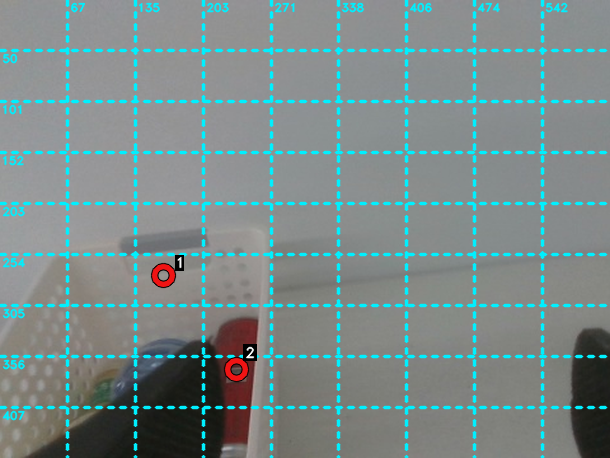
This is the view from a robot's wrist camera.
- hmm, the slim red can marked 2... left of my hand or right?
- left
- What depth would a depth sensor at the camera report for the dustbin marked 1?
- 19.8 in
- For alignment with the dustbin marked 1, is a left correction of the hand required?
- yes
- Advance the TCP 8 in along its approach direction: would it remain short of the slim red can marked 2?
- yes
